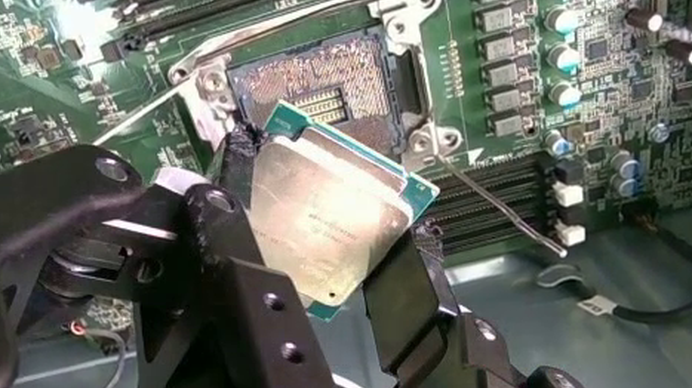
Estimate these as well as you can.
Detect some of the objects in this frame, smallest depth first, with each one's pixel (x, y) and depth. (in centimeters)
silver capacitor: [563, 21], 20.4 cm
silver capacitor: [563, 58], 21.0 cm
silver capacitor: [566, 95], 21.8 cm
metal CPU socket: [350, 82], 22.1 cm
silver capacitor: [557, 144], 22.9 cm
silver capacitor: [624, 165], 23.4 cm
silver capacitor: [623, 187], 23.9 cm

